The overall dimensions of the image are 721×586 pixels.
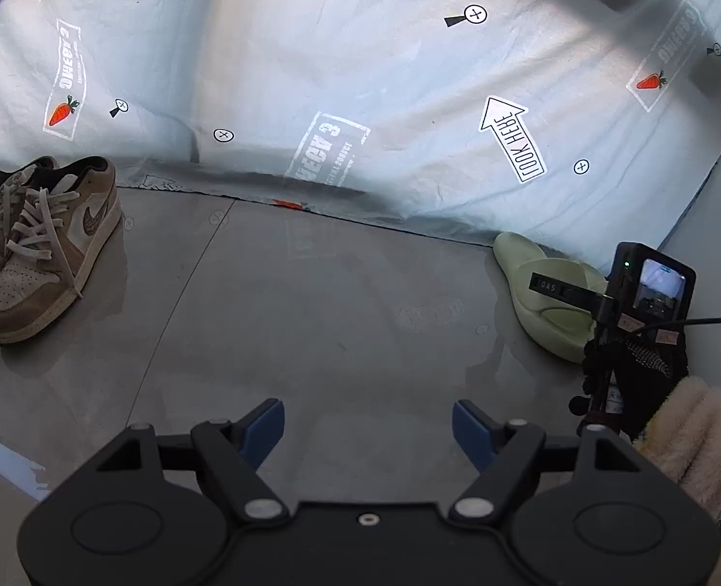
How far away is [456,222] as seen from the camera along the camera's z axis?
53.1 centimetres

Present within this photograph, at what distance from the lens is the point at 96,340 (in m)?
0.256

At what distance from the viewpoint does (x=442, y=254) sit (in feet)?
1.602

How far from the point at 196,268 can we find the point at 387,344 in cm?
21.1

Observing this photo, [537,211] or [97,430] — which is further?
[537,211]

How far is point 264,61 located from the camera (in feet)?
1.246

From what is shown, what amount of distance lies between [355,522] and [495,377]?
0.326m

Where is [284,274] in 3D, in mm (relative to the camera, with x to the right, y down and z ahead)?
(-80, -20, 379)

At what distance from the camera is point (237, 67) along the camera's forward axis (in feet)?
1.251

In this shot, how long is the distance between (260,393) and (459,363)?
0.194 metres

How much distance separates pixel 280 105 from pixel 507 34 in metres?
0.307

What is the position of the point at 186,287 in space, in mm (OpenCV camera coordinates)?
(-172, -8, 330)

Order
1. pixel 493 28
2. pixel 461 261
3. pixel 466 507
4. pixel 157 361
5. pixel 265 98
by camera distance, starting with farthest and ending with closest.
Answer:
pixel 461 261, pixel 265 98, pixel 493 28, pixel 157 361, pixel 466 507

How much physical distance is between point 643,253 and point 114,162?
0.671 m

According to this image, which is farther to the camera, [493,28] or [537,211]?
[537,211]

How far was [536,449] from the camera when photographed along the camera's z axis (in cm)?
7.7

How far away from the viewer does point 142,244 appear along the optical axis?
35.8 centimetres

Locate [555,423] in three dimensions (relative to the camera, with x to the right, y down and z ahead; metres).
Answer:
(0.201, 0.132, 0.318)

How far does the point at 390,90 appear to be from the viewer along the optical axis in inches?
16.29

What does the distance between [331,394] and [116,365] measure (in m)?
0.185

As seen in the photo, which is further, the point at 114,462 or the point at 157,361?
the point at 157,361

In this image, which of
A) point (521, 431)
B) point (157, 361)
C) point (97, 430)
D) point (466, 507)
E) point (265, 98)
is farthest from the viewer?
point (265, 98)

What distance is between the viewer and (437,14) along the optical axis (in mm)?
334
